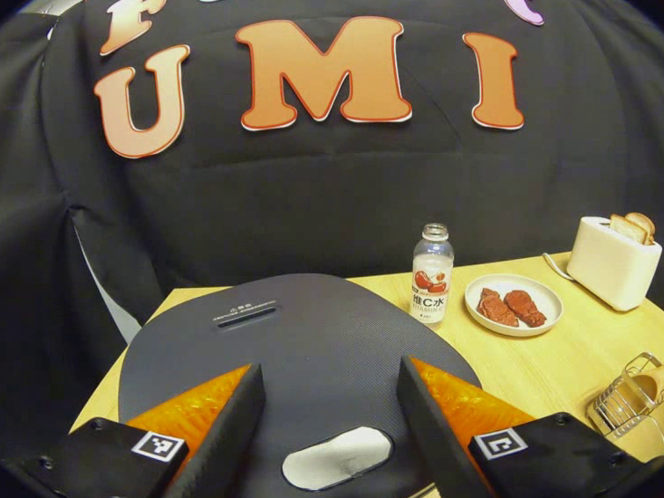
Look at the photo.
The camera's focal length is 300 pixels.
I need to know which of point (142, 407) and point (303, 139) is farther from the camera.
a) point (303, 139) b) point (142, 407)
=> a) point (303, 139)
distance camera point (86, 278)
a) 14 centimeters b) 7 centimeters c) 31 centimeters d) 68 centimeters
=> d) 68 centimeters
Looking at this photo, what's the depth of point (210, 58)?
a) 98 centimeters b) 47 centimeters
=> b) 47 centimeters
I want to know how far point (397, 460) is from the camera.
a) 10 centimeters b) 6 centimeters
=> a) 10 centimeters
